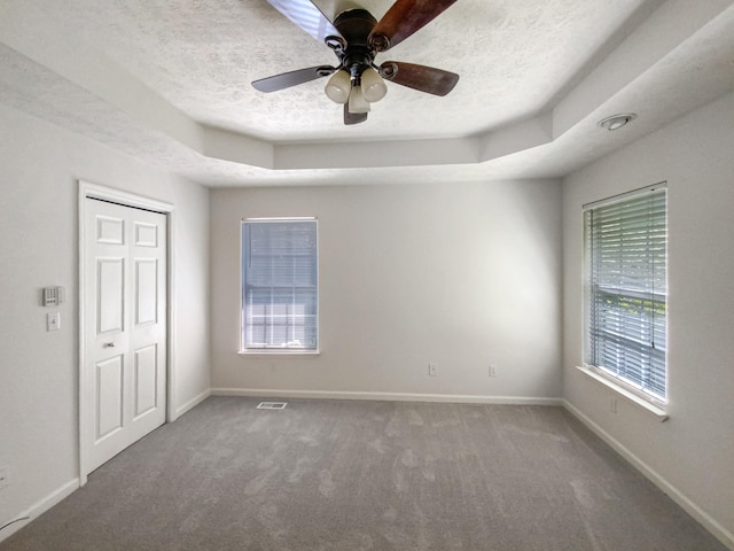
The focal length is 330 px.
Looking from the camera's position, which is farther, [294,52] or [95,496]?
[95,496]

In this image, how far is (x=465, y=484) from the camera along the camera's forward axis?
2.27m

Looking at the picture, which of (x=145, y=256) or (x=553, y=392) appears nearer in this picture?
(x=145, y=256)

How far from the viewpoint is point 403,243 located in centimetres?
375

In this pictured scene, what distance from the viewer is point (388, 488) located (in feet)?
7.35

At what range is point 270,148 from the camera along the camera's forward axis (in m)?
3.16

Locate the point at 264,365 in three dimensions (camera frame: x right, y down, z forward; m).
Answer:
(-1.20, 1.06, 3.88)

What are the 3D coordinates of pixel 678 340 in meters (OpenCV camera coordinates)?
(1.99, 0.41, 2.11)

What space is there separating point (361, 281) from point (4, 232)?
2788mm

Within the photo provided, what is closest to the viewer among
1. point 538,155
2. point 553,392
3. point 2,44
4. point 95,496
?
point 2,44

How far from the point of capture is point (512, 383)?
3.64 m

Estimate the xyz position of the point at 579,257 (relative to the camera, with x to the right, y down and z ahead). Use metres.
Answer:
(2.08, -0.17, 3.24)

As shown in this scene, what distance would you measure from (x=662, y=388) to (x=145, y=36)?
3793mm

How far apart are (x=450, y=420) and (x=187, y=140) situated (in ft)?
11.1

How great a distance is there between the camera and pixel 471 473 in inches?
94.5

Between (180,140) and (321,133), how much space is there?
1.12m

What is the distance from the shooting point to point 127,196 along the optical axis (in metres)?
2.72

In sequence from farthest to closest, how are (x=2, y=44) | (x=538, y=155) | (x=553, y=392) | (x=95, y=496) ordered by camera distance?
(x=553, y=392), (x=538, y=155), (x=95, y=496), (x=2, y=44)

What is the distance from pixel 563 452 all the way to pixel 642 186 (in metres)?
2.12

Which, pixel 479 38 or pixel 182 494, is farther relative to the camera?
pixel 182 494

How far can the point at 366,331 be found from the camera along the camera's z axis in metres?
3.79

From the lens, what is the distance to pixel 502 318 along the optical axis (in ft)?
12.0

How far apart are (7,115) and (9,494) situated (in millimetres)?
2156
